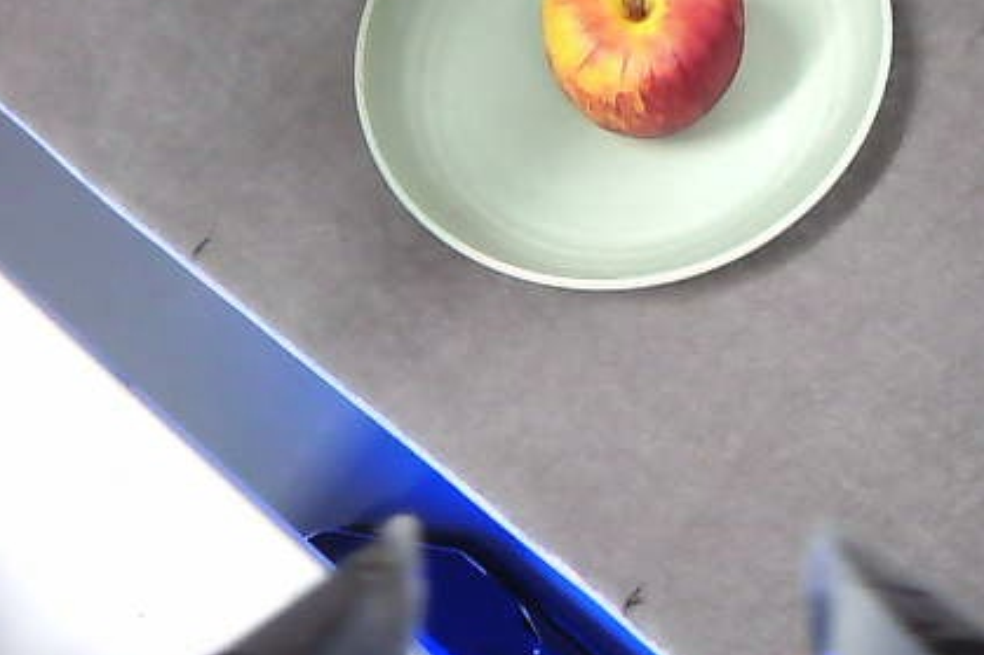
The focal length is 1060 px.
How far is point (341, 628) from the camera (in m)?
0.101
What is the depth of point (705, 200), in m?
0.393
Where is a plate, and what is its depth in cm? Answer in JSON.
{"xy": [461, 99], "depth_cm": 42.3}
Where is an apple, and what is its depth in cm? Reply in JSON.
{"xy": [644, 22], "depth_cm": 34.9}
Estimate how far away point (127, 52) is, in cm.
45.0
